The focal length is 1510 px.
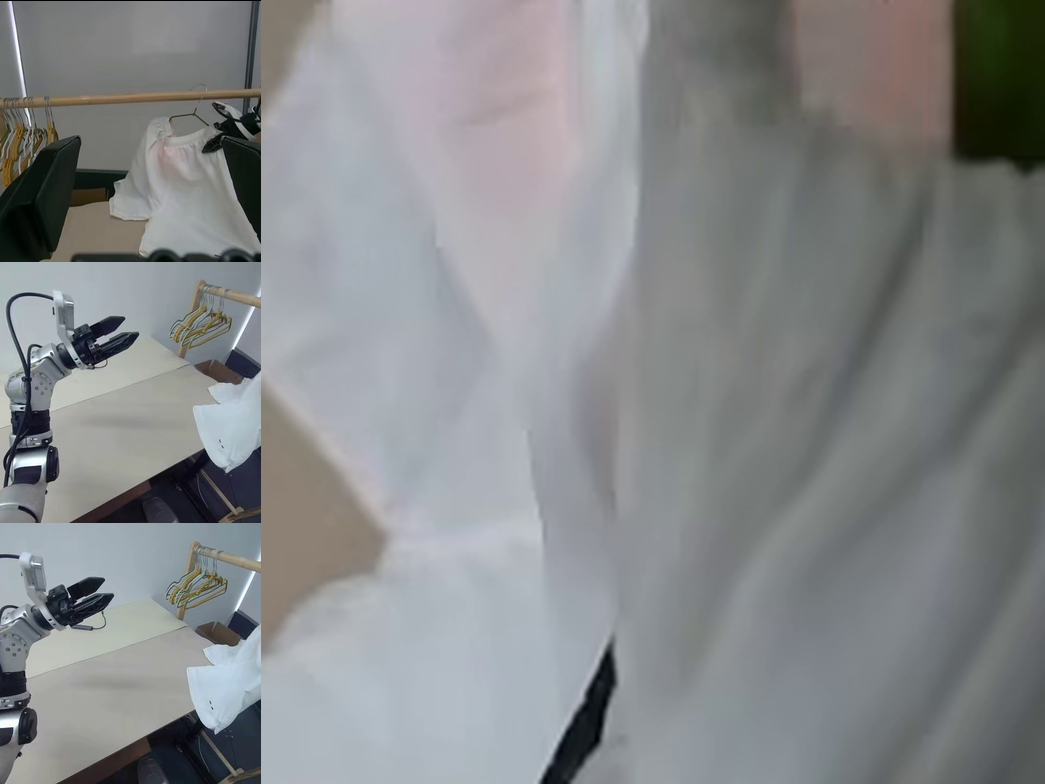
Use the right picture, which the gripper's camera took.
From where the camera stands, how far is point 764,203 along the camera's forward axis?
0.285 feet

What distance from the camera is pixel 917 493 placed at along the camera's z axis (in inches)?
3.41

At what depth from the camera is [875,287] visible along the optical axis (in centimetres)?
8.6

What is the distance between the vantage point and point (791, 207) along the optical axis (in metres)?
0.086

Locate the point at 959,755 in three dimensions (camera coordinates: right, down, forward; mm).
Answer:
(17, 21, 84)

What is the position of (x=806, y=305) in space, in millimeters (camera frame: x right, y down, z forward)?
(9, -5, 87)

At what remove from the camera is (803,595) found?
86 mm

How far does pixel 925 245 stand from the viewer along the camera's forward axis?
0.085 metres

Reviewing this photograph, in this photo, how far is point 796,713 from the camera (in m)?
0.084

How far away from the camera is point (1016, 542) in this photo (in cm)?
8.7

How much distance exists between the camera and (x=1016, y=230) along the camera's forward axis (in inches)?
3.36
